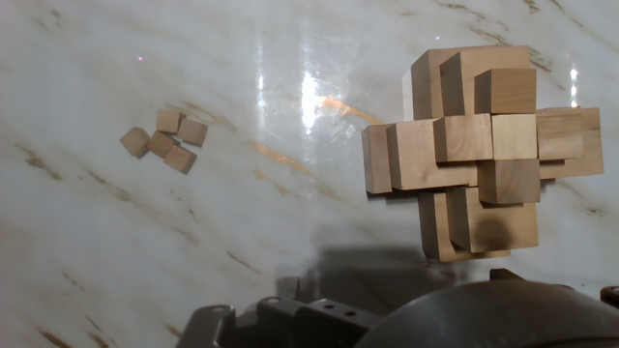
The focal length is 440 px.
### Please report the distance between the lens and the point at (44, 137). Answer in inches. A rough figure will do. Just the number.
17

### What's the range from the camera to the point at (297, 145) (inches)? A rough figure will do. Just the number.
17

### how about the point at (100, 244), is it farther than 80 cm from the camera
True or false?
False

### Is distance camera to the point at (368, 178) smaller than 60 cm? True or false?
True

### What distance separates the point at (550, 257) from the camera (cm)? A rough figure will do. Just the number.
43

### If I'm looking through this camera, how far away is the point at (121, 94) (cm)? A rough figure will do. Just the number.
43

